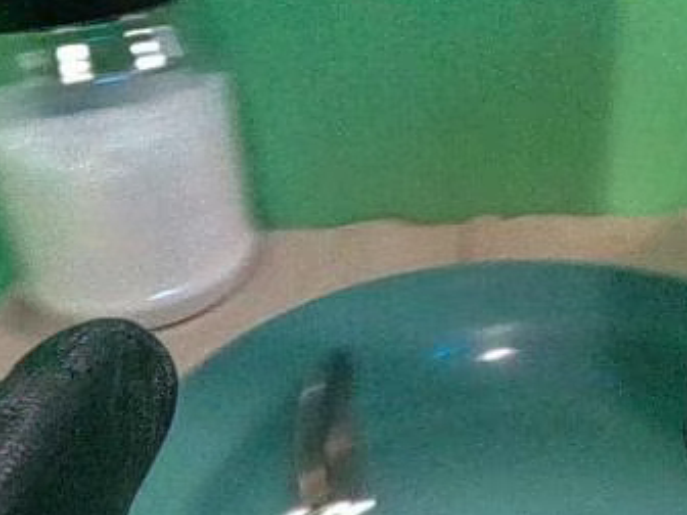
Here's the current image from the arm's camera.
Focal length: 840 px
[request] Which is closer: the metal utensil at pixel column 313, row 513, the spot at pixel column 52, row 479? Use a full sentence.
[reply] Weighing the metal utensil at pixel column 313, row 513 against the spot at pixel column 52, row 479 for camera distance, the nearer is the spot at pixel column 52, row 479.
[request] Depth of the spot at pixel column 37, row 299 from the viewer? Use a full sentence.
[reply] The z-distance from the camera to the spot at pixel column 37, row 299 is 36.1 cm.
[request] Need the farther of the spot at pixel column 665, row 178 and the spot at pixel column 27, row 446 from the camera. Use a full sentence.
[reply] Comparing the spot at pixel column 27, row 446 and the spot at pixel column 665, row 178, the more distant object is the spot at pixel column 665, row 178.
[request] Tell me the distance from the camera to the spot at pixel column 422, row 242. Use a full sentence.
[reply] The depth at the spot at pixel column 422, row 242 is 39.9 cm.
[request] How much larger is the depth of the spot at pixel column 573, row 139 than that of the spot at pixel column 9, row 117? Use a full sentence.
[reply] Seen from the camera, the spot at pixel column 573, row 139 lies further off than the spot at pixel column 9, row 117 by about 5.9 cm.
